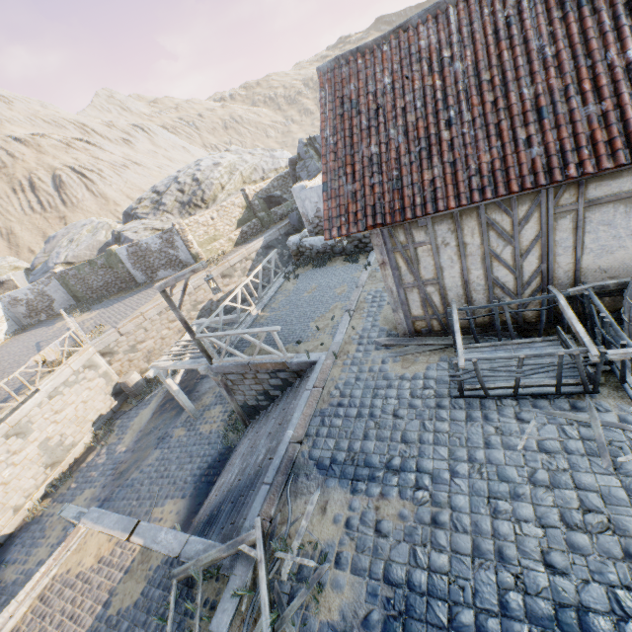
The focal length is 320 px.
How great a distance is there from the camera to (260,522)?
5027 millimetres

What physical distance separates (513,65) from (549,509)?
6.91 meters

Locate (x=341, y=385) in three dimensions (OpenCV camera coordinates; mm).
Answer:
(574, 1588, 7207)

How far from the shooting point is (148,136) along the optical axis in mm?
77812

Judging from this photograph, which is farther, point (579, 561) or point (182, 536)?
point (182, 536)

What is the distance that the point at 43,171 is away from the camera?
49656 millimetres

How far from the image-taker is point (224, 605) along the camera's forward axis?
4.36 metres

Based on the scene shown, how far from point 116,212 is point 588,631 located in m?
57.9

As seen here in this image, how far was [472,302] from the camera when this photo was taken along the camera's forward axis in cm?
661

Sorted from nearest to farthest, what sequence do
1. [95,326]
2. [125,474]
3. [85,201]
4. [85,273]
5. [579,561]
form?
[579,561] → [125,474] → [95,326] → [85,273] → [85,201]

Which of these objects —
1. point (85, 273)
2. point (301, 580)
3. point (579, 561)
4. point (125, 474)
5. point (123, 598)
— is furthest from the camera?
point (85, 273)

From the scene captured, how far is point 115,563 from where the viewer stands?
561cm

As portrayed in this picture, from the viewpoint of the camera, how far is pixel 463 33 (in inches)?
232

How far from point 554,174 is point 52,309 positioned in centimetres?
3393

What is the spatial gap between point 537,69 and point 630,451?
235 inches

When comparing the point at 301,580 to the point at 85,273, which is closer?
the point at 301,580

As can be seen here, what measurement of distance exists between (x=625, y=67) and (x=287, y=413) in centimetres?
851

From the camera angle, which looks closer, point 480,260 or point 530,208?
point 530,208

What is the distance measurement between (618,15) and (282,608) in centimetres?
979

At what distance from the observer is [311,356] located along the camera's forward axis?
336 inches

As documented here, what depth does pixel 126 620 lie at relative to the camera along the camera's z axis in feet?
15.6

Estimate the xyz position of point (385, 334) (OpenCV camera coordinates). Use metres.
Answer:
(1.80, 0.47, 8.18)

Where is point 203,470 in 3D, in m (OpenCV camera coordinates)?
(-3.90, 5.38, 11.01)
